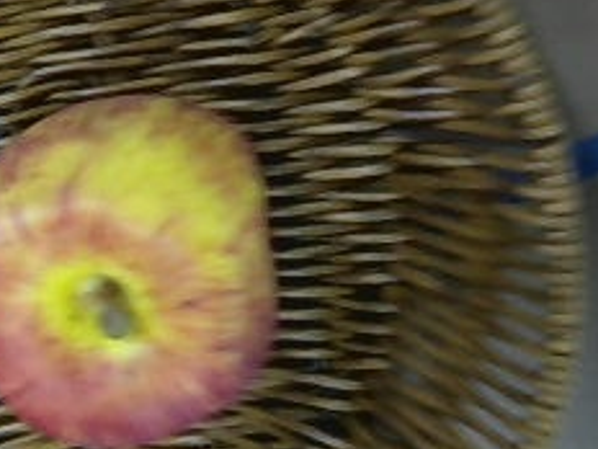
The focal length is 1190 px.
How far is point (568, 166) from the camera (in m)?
0.283
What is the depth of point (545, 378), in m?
0.264
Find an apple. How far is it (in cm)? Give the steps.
Pixel: (114, 256)
Opposite edges: (98, 99), (135, 445)
Size in the image = sqrt((135 - 98)^2 + (445 - 99)^2) = 348 px
Actual size: about 6.9 cm
Distance = focal length * actual size / size in the image = 1190 * 6.9 / 348 = 23.6 cm
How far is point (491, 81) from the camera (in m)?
0.258
